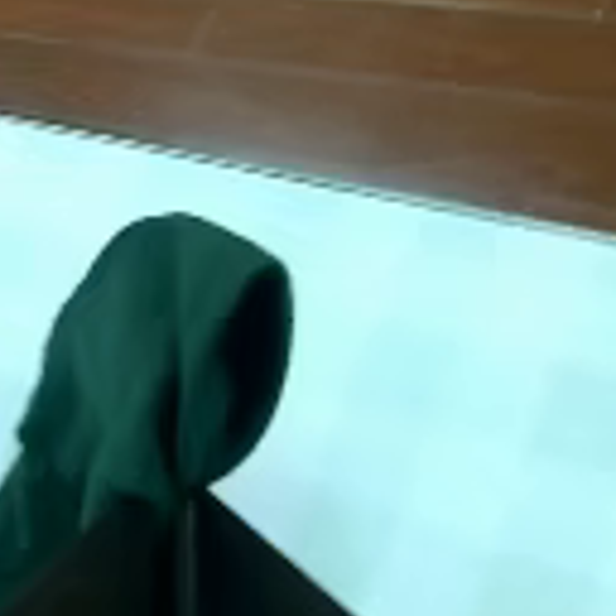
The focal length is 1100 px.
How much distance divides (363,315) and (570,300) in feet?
0.281

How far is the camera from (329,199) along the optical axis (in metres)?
0.522

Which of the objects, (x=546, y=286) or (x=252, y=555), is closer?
(x=252, y=555)

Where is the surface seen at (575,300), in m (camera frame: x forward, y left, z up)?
(0.468, -0.107, 0.003)

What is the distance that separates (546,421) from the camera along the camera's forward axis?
45.1 cm

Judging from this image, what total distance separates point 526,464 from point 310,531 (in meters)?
0.090

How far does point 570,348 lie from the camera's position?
461mm

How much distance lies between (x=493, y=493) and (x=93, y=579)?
317mm

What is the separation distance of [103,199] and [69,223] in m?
0.022

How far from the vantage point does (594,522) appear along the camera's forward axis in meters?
0.431

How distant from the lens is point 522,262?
1.581 feet

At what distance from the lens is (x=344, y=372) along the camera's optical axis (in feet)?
1.590

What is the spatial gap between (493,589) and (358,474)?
70 millimetres

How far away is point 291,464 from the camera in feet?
1.555

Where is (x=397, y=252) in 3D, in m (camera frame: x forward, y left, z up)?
(0.501, -0.039, 0.025)

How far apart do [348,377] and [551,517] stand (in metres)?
0.100

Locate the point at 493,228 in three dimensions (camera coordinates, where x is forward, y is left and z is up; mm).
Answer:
(492, -79, 34)

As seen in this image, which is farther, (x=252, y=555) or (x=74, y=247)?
(x=74, y=247)

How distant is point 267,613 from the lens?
0.140 meters

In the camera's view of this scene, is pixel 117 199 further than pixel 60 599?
Yes

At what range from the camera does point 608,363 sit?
1.491 feet
